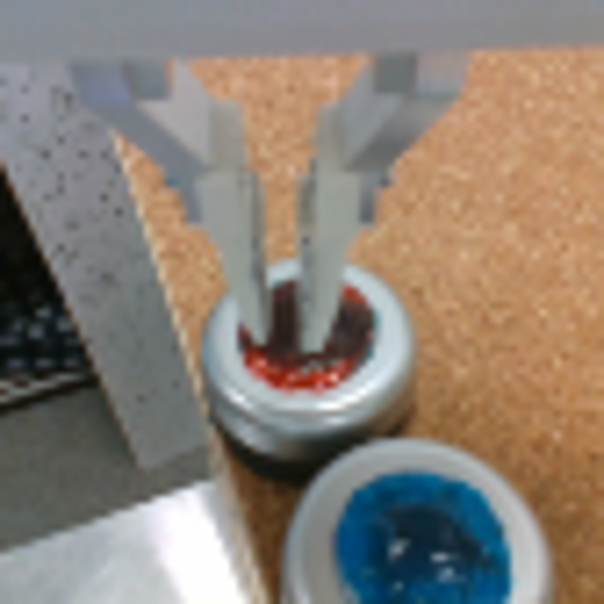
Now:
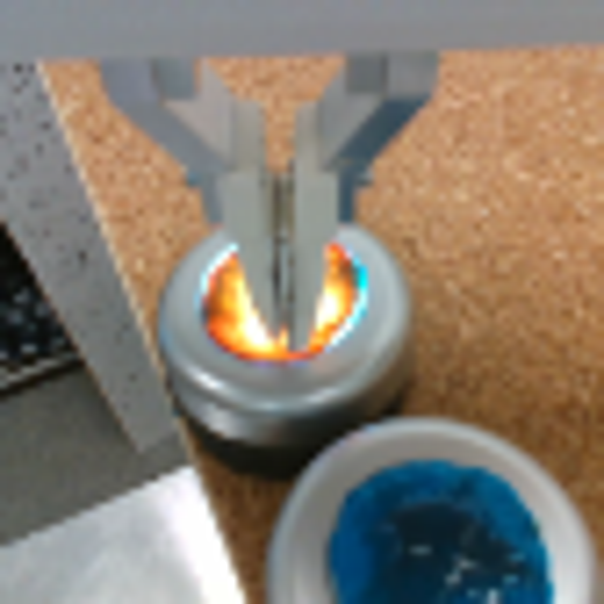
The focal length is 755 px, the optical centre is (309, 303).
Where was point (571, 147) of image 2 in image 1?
[562, 222]
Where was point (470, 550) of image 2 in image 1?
[448, 545]
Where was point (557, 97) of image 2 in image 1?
[554, 176]
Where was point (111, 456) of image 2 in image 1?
[116, 473]
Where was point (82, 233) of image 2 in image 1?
[109, 255]
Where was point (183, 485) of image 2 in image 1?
[191, 501]
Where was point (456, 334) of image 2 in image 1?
[452, 374]
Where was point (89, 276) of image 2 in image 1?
[112, 297]
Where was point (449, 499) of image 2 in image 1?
[433, 503]
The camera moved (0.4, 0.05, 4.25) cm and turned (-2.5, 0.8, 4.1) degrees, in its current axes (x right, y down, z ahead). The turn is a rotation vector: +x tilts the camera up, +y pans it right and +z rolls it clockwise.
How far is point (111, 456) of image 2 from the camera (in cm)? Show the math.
Match in image 1: (116, 473)
Lens distortion: small
With the camera's turn undone = (116, 473) rotated by (2.5, -0.8, -4.1) degrees = (118, 453)
Shift in x = 118 - 111 = 7 px, too small to triangulate
Estimated depth ≈ 159.9 cm
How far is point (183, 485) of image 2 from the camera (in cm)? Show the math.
Match in image 1: (191, 501)
Lens distortion: small
With the camera's turn undone = (191, 501) rotated by (2.5, -0.8, -4.1) degrees = (195, 475)
Shift in x = 195 - 183 = 12 px
Pixels from centre = 195 - 309 = -114 px
Depth = (focal length · move right - pixels from centre · move ahead) / shift = (755 · 0.4 - (-114) · 4.25) / 12 = (302 - (-484.5)) / 12 = 786.5 / 12 = 65.5 cm
